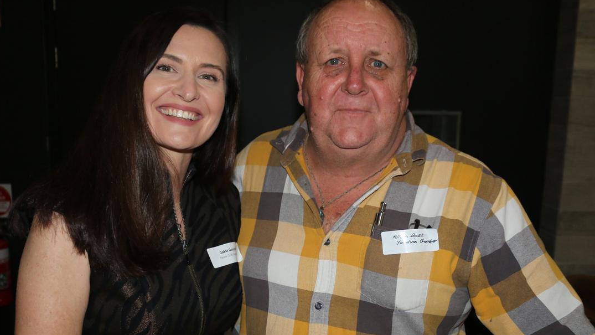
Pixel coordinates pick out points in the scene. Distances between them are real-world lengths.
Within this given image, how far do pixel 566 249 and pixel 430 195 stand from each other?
7.24 feet

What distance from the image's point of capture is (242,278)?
1.50 m

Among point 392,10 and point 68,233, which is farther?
point 392,10

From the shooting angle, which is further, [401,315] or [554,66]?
[554,66]

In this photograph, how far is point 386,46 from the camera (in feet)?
4.77

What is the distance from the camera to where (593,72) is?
9.59 feet

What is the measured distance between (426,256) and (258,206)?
1.96 feet

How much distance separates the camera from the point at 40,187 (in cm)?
122

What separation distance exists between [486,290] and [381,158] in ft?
1.67

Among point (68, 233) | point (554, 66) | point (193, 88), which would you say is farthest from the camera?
point (554, 66)

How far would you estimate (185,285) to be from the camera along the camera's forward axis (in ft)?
4.16

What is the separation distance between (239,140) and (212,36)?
148cm

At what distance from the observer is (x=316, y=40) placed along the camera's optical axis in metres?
1.52

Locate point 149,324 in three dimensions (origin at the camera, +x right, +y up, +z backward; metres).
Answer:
(-0.40, -0.42, -1.19)

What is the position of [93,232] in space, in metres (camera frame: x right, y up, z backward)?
(-0.53, -0.17, -1.15)

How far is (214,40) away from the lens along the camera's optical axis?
1417mm

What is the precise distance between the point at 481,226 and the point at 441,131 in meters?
1.87

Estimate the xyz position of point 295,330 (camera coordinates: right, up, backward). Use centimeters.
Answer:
(-1, -51, -138)

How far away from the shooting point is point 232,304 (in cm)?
139

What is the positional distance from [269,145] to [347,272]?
63 cm

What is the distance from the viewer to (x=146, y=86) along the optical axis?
4.24 ft

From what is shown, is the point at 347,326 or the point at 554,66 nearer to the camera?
the point at 347,326

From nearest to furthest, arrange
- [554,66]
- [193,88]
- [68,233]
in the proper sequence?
[68,233], [193,88], [554,66]
